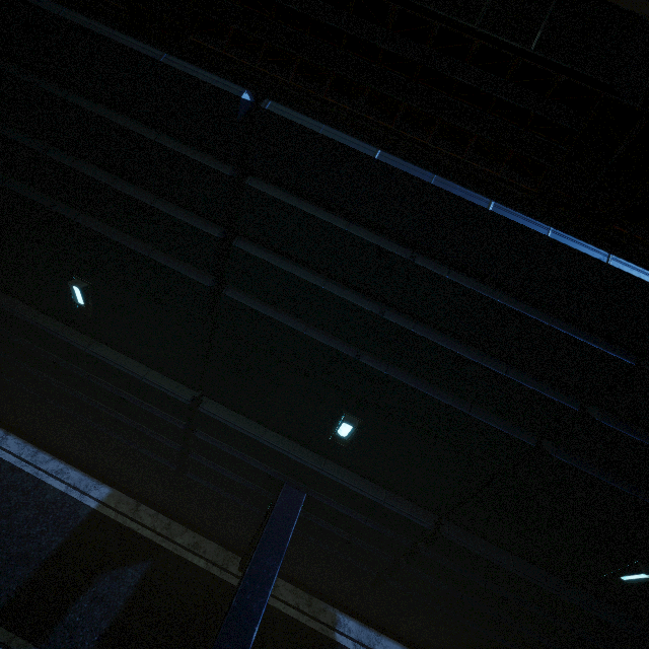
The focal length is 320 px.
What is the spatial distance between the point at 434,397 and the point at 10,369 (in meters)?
10.9

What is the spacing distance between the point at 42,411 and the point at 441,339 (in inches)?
439

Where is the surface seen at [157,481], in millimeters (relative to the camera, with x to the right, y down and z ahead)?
(-5068, 4760, 9859)

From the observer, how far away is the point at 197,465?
8.41m

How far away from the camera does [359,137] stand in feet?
14.0

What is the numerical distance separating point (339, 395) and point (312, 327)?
1.55 m

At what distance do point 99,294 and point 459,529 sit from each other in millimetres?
9186

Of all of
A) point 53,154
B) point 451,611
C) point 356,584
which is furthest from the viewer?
point 356,584

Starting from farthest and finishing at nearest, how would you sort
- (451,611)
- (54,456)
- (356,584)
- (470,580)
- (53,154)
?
(54,456), (356,584), (451,611), (470,580), (53,154)

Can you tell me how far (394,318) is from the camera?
4910mm

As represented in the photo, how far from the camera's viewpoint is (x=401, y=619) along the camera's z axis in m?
9.62

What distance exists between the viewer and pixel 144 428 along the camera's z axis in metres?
8.40

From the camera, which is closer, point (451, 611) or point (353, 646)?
point (451, 611)

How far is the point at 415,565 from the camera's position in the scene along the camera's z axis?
25.4 ft

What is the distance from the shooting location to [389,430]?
6238 millimetres

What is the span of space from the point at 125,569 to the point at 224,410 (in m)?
6.26

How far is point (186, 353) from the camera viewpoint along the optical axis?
684 cm

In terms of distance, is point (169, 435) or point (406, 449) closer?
point (406, 449)

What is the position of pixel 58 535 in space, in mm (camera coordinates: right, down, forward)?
(-7581, 6022, 9242)

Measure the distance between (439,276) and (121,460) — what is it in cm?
1067

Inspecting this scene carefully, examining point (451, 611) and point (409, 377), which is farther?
point (451, 611)

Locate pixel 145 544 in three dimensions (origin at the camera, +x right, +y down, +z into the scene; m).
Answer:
(-5.39, 6.62, 9.78)

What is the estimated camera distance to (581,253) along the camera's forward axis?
3.80 meters
